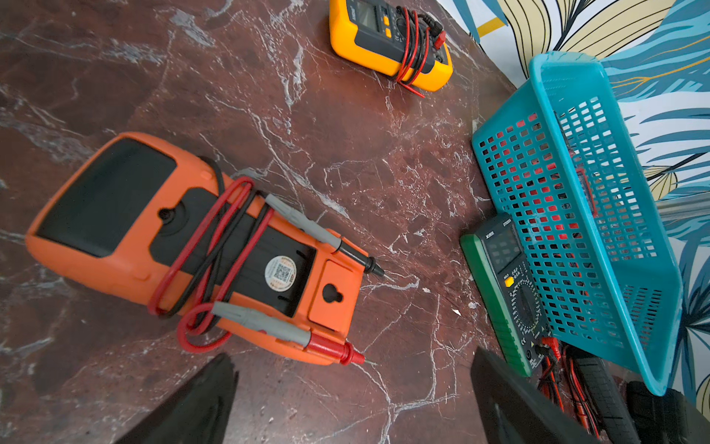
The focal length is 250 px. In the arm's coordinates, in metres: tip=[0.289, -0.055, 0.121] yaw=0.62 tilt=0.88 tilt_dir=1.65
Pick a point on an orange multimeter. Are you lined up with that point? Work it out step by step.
Orange multimeter: pixel (114, 227)
Going straight down, the gripper lands at: (300, 337)
Gap right in the picture ≈ -0.091 m
Gap up in the picture ≈ 0.051 m
Picture right, in the arm's axes = (cos(yaw), sin(yaw)) = (cos(0.62), sin(0.62)) = (0.814, 0.581)
Picture up, in the arm's axes = (-sin(yaw), cos(yaw)) = (-0.581, 0.814)
Move = gap right · picture right + gap up · picture up = -0.091 · (0.814, 0.581) + 0.051 · (-0.581, 0.814) = (-0.104, -0.011) m
New position = tip + move = (0.289, -0.055) + (-0.104, -0.011) = (0.185, -0.066) m
Distance to move = √((-0.104)² + (-0.011)²) = 0.105 m
Lined up (within 0.02 m)? 0.105 ≥ 0.02, so no
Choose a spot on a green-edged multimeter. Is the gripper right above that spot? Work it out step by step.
Green-edged multimeter: pixel (494, 253)
Going straight down, the gripper lands at: (300, 337)
Gap right in the picture ≈ 0.235 m
Gap up in the picture ≈ 0.064 m
Picture right, in the arm's axes = (cos(yaw), sin(yaw)) = (cos(0.62), sin(0.62)) = (0.814, 0.581)
Picture up, in the arm's axes = (-sin(yaw), cos(yaw)) = (-0.581, 0.814)
Move = gap right · picture right + gap up · picture up = 0.235 · (0.814, 0.581) + 0.064 · (-0.581, 0.814) = (0.154, 0.189) m
New position = tip + move = (0.289, -0.055) + (0.154, 0.189) = (0.443, 0.134) m
Distance to move = √(0.154² + 0.189²) = 0.244 m
Lined up (within 0.02 m)? 0.244 ≥ 0.02, so no
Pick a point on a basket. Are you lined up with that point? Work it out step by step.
Basket: pixel (553, 148)
Going straight down, the gripper lands at: (300, 337)
Gap right in the picture ≈ 0.239 m
Gap up in the picture ≈ 0.156 m
Picture right, in the arm's axes = (cos(yaw), sin(yaw)) = (cos(0.62), sin(0.62)) = (0.814, 0.581)
Picture up, in the arm's axes = (-sin(yaw), cos(yaw)) = (-0.581, 0.814)
Move = gap right · picture right + gap up · picture up = 0.239 · (0.814, 0.581) + 0.156 · (-0.581, 0.814) = (0.104, 0.266) m
New position = tip + move = (0.289, -0.055) + (0.104, 0.266) = (0.393, 0.211) m
Distance to move = √(0.104² + 0.266²) = 0.286 m
Lined up (within 0.02 m)? 0.286 ≥ 0.02, so no
